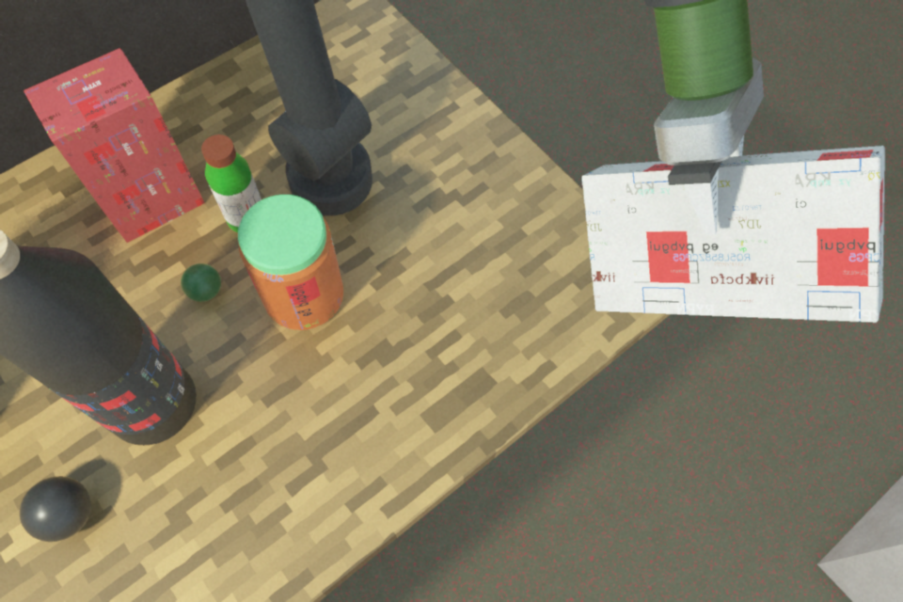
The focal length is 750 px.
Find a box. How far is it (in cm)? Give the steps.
Location: (760, 245)
Edge pixels: (588, 233), (882, 233)
Span in pixels = 882 - 588 = 294 px
Real span ≈ 16.6 cm
Distance from the camera = focal length × real span / span in pixels = 750 × 16.6 / 294 = 42.3 cm
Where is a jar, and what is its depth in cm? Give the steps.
Location: (292, 261)
Edge pixels: (252, 280), (332, 242)
Span in pixels = √((332 - 252)² + (280 - 242)²) = 89 px
Real span ≈ 8.1 cm
Distance from the camera = focal length × real span / span in pixels = 750 × 8.1 / 89 = 68.3 cm
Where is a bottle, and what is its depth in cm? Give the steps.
Location: (229, 179)
Edge pixels: (212, 189), (250, 172)
Span in pixels = √((250 - 212)² + (189 - 172)²) = 42 px
Real span ≈ 4.1 cm
Distance from the camera = focal length × real span / span in pixels = 750 × 4.1 / 42 = 73.2 cm
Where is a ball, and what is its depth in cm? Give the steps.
Location: (200, 282)
Edge pixels: (181, 282), (220, 282)
Span in pixels = 220 - 181 = 39 px
Real span ≈ 3.8 cm
Distance from the camera = focal length × real span / span in pixels = 750 × 3.8 / 39 = 73.1 cm
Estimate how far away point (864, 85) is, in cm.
193.0
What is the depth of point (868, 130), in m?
1.868
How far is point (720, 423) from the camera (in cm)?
153.7
